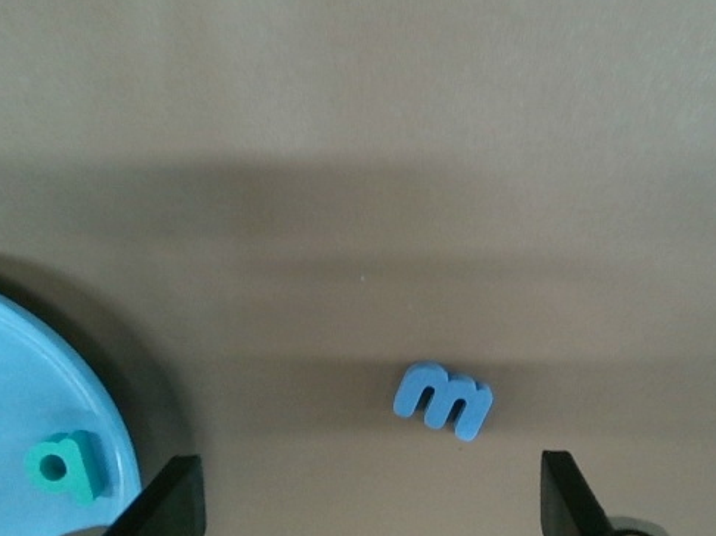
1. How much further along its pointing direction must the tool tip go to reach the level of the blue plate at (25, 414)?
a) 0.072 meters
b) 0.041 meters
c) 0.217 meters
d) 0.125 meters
a) 0.072 meters
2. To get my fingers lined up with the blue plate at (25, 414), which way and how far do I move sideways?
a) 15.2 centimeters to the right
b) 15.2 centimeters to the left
b) 15.2 centimeters to the left
